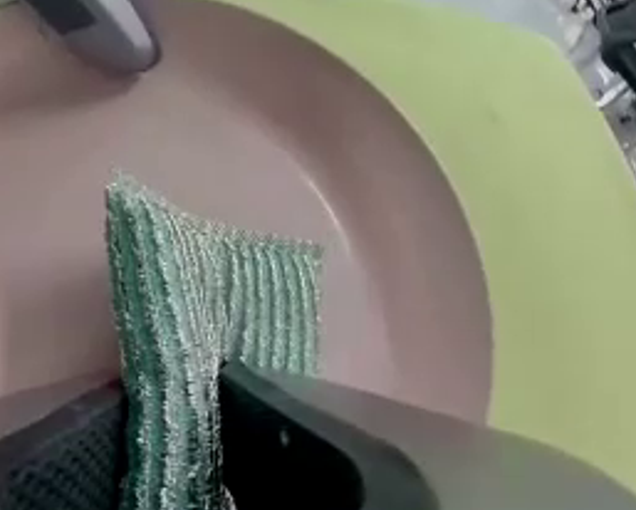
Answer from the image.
green scrubber in frame: True.
